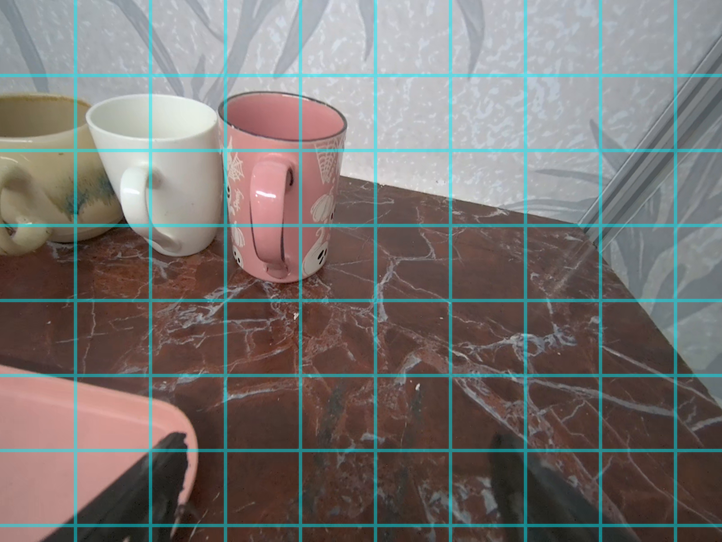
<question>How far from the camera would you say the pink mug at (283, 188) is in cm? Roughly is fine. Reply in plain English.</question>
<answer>The camera is 16 cm from the pink mug at (283, 188).</answer>
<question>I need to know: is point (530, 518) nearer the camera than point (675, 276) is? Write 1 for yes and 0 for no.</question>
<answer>1</answer>
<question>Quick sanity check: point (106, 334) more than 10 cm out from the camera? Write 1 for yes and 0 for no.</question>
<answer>1</answer>
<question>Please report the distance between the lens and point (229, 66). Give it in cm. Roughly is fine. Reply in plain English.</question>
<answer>That's 38 cm.</answer>
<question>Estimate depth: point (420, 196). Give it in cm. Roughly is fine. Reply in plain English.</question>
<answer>42 cm or so.</answer>
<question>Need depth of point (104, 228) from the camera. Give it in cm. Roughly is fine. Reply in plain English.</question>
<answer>25 cm from the camera.</answer>
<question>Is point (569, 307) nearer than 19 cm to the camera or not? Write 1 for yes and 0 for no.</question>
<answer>0</answer>
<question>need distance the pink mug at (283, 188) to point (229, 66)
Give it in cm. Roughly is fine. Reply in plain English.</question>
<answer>32 cm</answer>
